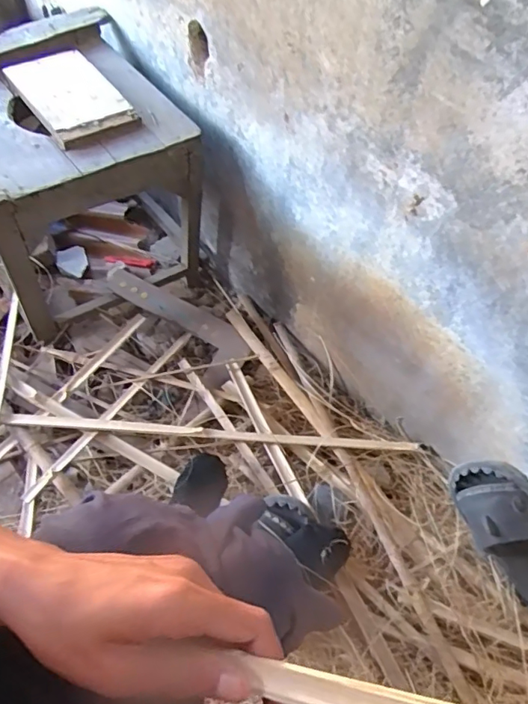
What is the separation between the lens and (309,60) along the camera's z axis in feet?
2.59

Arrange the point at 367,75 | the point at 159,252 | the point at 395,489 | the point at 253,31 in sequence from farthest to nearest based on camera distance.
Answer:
1. the point at 159,252
2. the point at 395,489
3. the point at 253,31
4. the point at 367,75

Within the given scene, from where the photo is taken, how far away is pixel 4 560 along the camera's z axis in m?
0.29

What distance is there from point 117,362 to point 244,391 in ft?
0.96

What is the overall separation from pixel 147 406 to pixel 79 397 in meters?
0.15

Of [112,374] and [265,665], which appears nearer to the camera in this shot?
[265,665]

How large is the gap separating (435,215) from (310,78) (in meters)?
0.28

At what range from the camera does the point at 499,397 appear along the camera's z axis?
0.83 meters

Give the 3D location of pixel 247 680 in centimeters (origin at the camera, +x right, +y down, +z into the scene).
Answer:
(-0.9, 17.6, 26.8)

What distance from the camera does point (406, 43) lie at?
65.6 centimetres

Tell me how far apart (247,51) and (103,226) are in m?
0.67

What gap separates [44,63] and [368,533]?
112.2 centimetres

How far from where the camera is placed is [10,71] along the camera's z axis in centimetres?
101.9

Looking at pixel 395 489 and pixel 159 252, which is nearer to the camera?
pixel 395 489

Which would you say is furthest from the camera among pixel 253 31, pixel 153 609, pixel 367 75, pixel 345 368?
pixel 345 368

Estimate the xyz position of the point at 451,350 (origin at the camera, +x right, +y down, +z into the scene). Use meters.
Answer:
(0.304, -0.001, 0.853)

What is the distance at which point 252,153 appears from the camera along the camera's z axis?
1009 mm

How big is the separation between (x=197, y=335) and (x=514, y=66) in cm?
81.1

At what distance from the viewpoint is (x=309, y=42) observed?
77.8cm

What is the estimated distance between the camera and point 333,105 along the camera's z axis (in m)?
0.80

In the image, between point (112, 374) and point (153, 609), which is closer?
point (153, 609)

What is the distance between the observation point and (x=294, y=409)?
45.35 inches

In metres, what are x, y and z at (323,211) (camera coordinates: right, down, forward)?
(0.105, -0.248, 0.934)
